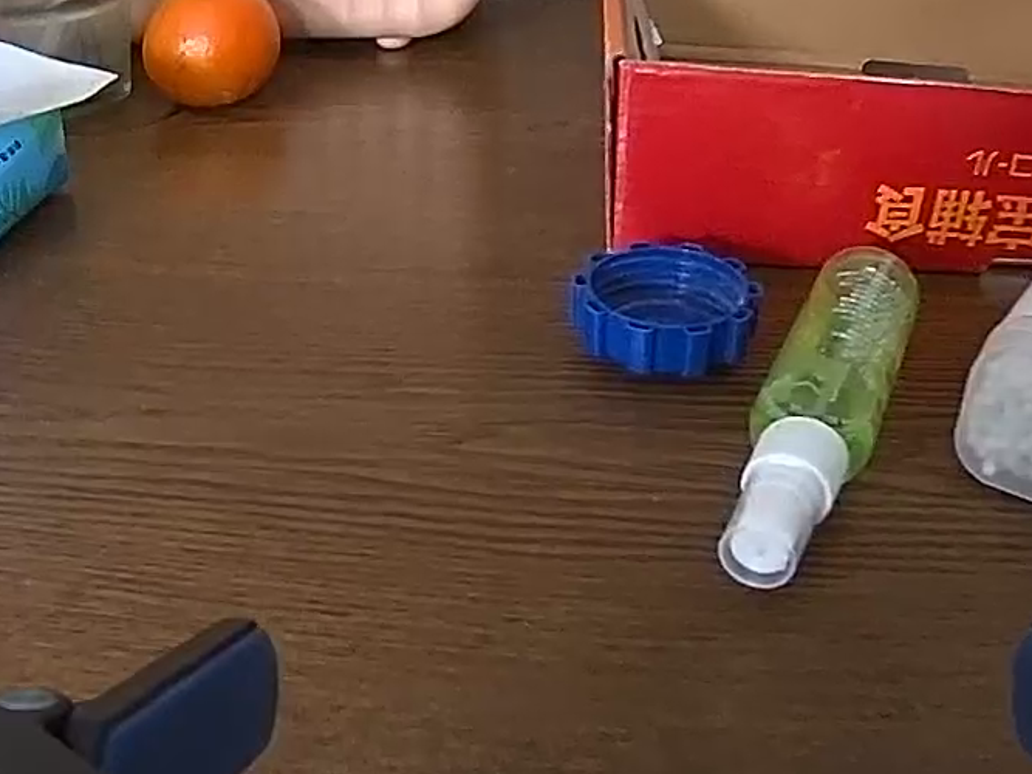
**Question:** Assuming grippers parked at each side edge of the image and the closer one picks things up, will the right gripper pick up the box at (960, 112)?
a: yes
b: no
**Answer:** a: yes

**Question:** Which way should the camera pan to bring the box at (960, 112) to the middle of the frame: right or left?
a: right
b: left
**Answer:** a: right

